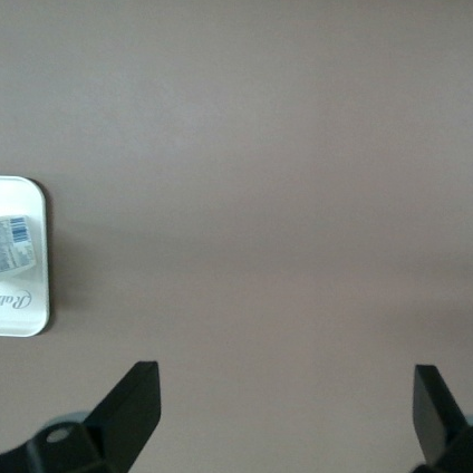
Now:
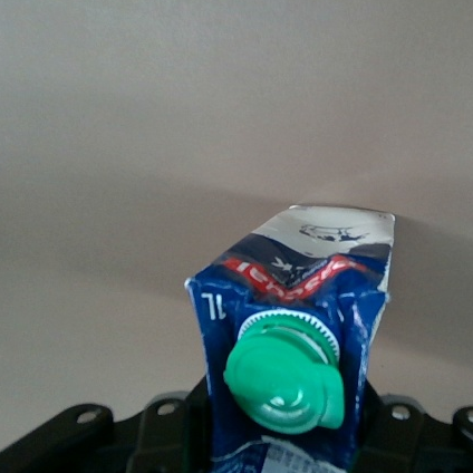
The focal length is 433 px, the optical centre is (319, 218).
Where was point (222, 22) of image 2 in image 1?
[236, 70]
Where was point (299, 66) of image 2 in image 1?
[279, 84]
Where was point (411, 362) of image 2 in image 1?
[375, 237]
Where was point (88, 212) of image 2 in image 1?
[172, 190]
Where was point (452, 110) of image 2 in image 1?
[361, 91]
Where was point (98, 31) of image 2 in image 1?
[169, 87]
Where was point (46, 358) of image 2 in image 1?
[151, 296]
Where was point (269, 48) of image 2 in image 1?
[262, 79]
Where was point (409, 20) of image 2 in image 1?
[330, 52]
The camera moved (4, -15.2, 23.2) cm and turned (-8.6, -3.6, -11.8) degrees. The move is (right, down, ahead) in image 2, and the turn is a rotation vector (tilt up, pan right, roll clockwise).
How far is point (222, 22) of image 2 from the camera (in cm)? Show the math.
In image 1: (236, 70)
Lens distortion: small
With the camera's turn undone = (236, 70) rotated by (8.6, 3.6, 11.8) degrees = (300, -17)
Disparity in x = 300 − 222 = 78 px
Pixels from centre = 300 − 319 = -19 px
Depth = (focal length × move right − pixels from centre × move ahead) ÷ disparity = (433 × 4 − (-19) × 23.2) ÷ 78 = (1732 − (-440.8)) ÷ 78 = 2172.8 ÷ 78 = 27.9 cm
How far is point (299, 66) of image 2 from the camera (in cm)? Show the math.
In image 1: (279, 84)
Lens distortion: small
With the camera's turn undone = (279, 84) rotated by (8.6, 3.6, 11.8) degrees = (341, 7)
Disparity in y = 7 − 66 = -59 px
Pixels from centre = 7 − 218 = -211 px
Depth = (focal length × move down − pixels from centre × move ahead) ÷ disparity = (433 × (-15.2) − (-211) × 23.2) ÷ (-59) = (-6581.6 − (-4895.2)) ÷ (-59) = -1686.4 ÷ (-59) = 28.6 cm
